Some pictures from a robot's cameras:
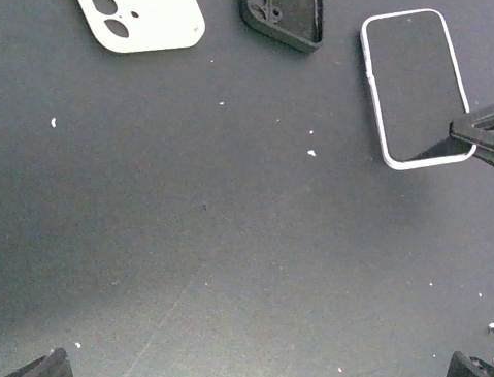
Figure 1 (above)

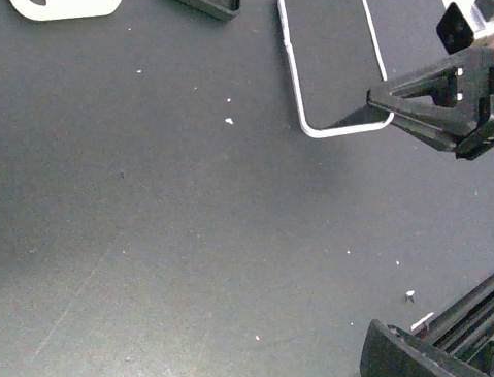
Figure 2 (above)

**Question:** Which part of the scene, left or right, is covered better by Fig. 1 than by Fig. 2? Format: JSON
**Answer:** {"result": "left"}

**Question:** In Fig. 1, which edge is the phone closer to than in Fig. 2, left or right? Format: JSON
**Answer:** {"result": "right"}

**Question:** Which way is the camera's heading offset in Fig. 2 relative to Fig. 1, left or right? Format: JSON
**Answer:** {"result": "right"}

